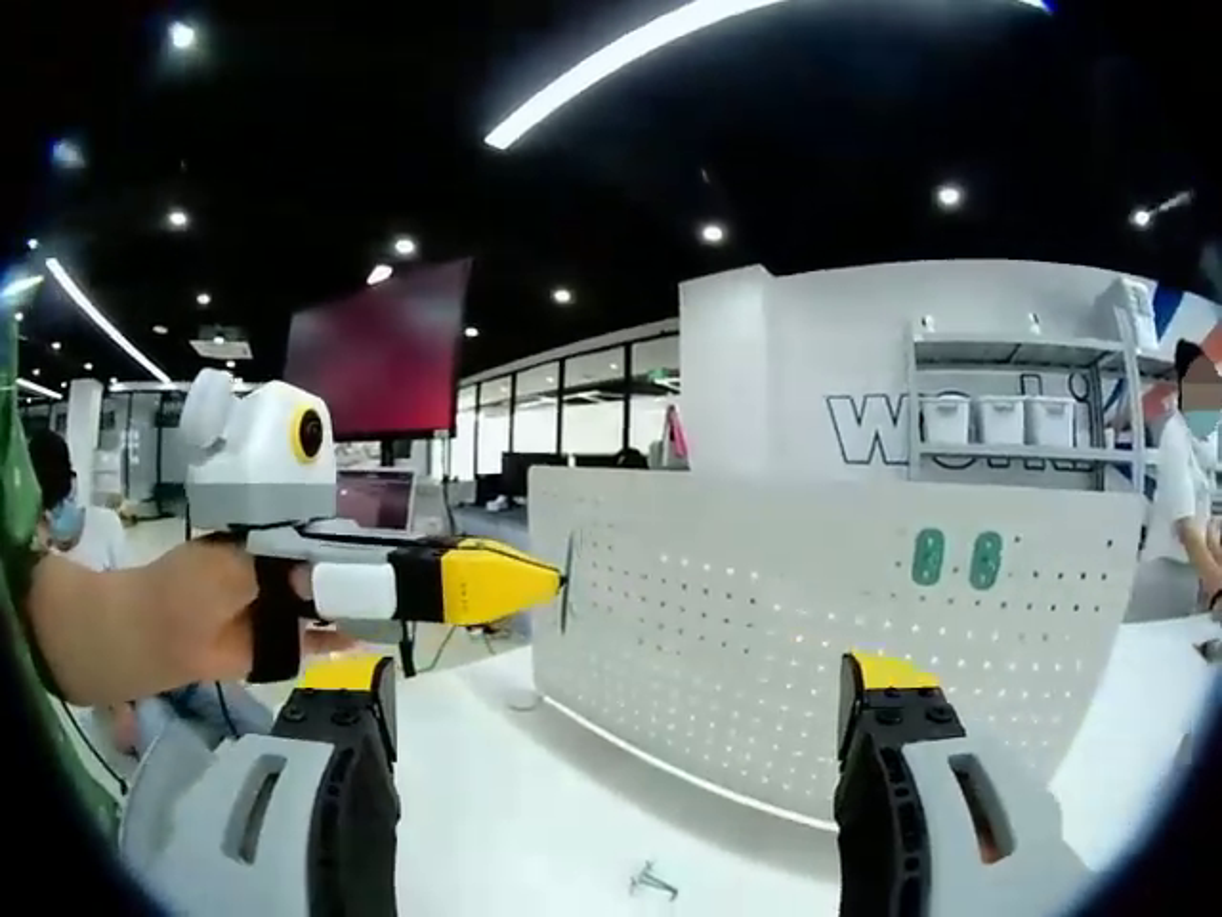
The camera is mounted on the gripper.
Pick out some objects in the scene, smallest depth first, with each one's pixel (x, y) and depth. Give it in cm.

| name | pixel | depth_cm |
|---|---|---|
| green plastic pegboard piece | [928, 553] | 23.8 |
| white perforated pegboard | [709, 625] | 37.4 |
| large display screen | [382, 358] | 68.0 |
| computer monitor | [380, 497] | 80.1 |
| white storage bin | [946, 417] | 150.6 |
| computer monitor | [514, 476] | 298.2 |

